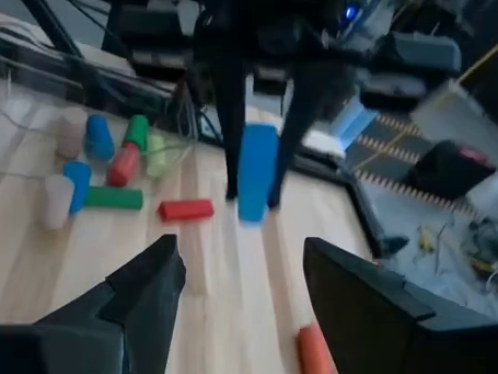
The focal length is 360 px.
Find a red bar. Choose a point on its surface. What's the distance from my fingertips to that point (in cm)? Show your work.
Where the fingertips would meet: at (246, 251), depth ≈ 10.9 cm
Red bar: at (185, 210), depth ≈ 48.4 cm
Forward = object depth − fingertip depth = 48.4 − 10.9 = 37.5 cm
Right of the fingertips ≈ -4.6 cm
Down from the fingertips ≈ 0.8 cm
Distance = √(forward² + right² + down²) = √(37.5² + (-4.6)² + 0.8²) = 37.8 cm
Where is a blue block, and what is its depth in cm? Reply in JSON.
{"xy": [76, 170], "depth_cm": 38.9}
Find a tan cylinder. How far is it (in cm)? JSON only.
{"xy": [58, 183], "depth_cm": 36.9}
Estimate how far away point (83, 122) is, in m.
0.45
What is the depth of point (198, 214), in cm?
49.3
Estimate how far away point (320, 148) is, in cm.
76.5
